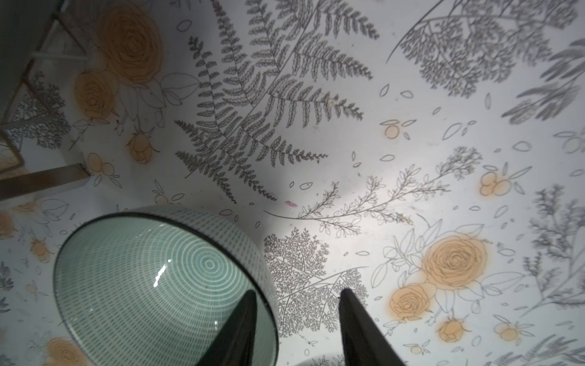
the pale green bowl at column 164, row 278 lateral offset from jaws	9.3 cm left
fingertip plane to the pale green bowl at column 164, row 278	3.8 cm
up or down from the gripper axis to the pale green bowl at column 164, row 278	down
